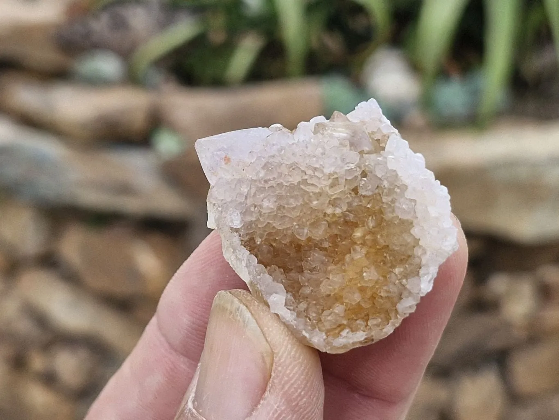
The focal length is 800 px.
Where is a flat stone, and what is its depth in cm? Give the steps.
Pixel: (77, 311)
Edge pixels: (18, 279), (135, 343)
Size in the image = √((135 − 18)² + (343 − 279)²) = 133 px
Actual size ≈ 15.2 cm
Distance = focal length × actual size / size in the image = 800 × 15.2 / 133 = 91.4 cm
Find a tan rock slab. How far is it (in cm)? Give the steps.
Pixel: (229, 117)
Edge pixels: (165, 163), (320, 85)
Size in the image = √((320 − 165)² + (163 − 85)²) = 174 px
Actual size ≈ 17.7 cm
Distance = focal length × actual size / size in the image = 800 × 17.7 / 174 = 81.4 cm
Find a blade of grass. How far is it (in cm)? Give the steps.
Pixel: (162, 46)
Edge pixels: (130, 69), (199, 20)
Size in the image = √((199 − 130)² + (69 − 20)²) = 85 px
Actual size ≈ 9.4 cm
Distance = focal length × actual size / size in the image = 800 × 9.4 / 85 = 88.5 cm
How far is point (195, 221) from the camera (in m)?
0.824
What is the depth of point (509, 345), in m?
0.821
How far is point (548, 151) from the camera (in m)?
0.746
